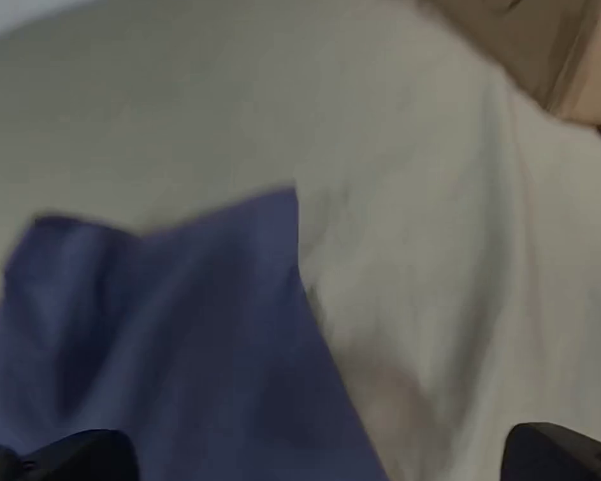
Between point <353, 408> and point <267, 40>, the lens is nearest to point <353, 408>.
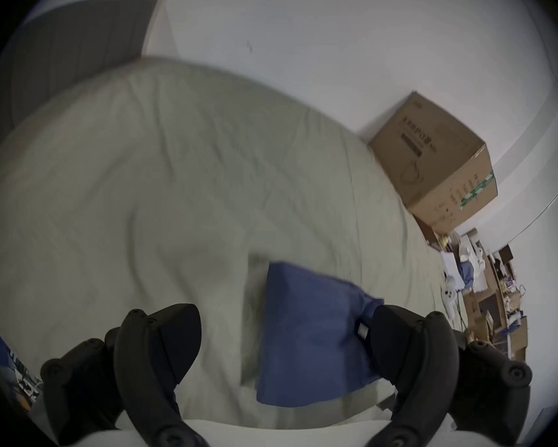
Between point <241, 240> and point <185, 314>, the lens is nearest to point <185, 314>.
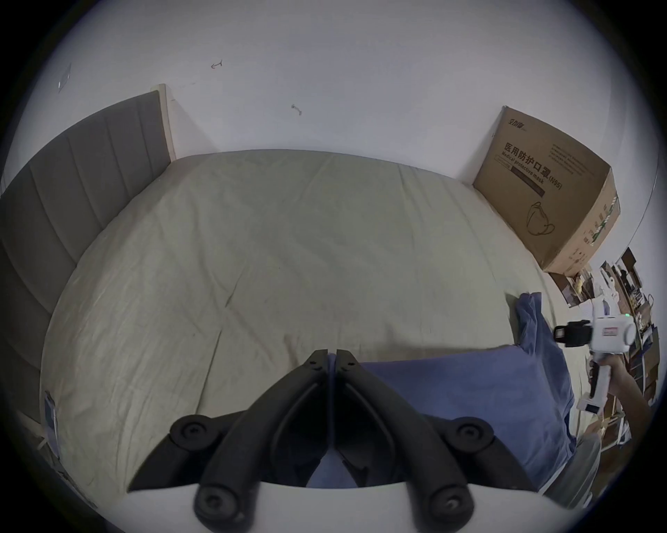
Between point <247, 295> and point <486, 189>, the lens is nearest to point <247, 295>.
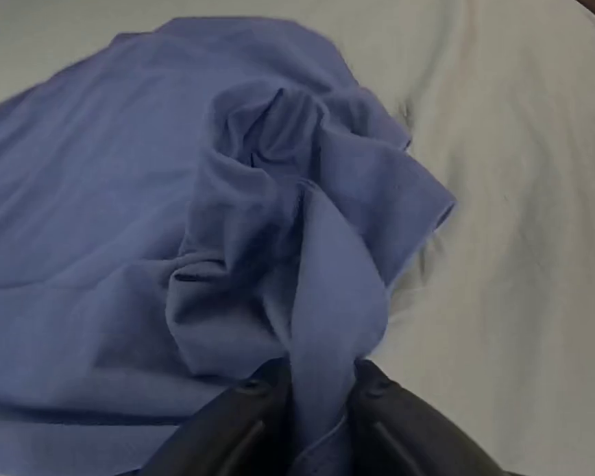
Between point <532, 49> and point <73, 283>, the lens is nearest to point <73, 283>.
